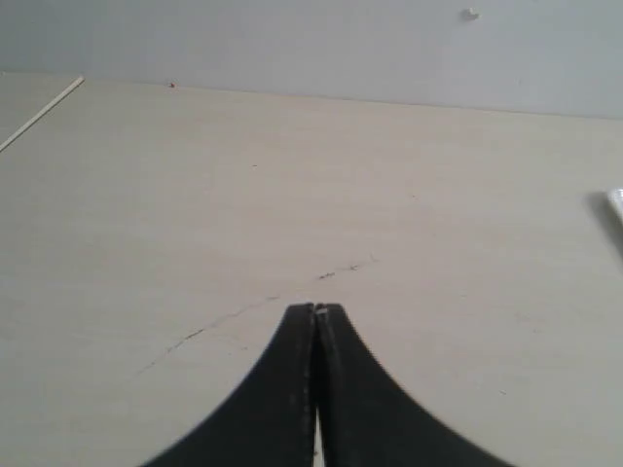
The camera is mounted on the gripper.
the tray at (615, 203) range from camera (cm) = 48.1
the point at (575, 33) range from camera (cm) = 61.0
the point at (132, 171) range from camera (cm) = 50.2
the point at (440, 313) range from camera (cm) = 36.4
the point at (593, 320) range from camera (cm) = 36.6
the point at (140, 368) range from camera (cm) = 31.5
